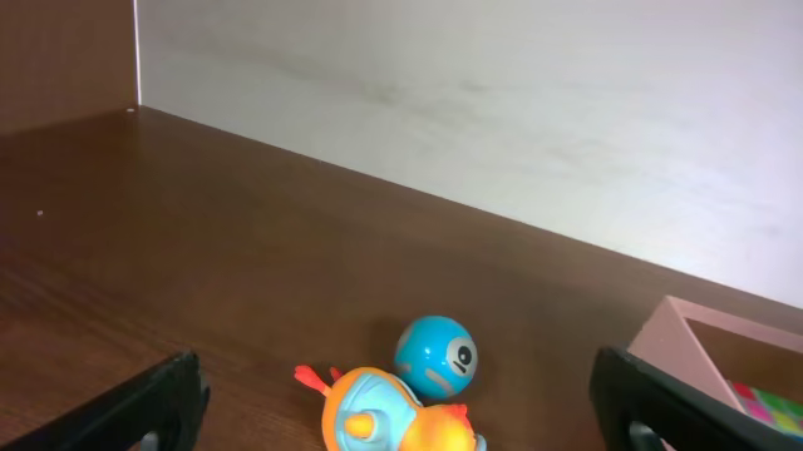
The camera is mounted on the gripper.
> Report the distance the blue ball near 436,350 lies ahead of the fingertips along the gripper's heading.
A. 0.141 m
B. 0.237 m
A
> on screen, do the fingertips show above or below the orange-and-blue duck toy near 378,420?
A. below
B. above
B
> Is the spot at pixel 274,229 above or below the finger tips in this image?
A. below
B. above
B
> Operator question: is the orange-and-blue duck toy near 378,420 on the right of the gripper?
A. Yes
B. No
B
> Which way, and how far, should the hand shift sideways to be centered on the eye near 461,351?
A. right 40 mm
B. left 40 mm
A
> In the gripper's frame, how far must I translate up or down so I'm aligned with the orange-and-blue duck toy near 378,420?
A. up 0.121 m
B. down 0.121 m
B
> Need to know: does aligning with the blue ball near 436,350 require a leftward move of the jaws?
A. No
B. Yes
A
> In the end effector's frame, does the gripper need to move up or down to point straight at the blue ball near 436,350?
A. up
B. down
B
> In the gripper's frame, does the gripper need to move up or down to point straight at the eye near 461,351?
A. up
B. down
B
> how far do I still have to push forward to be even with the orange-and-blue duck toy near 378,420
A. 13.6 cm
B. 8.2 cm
B
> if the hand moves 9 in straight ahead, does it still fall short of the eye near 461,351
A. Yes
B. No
B
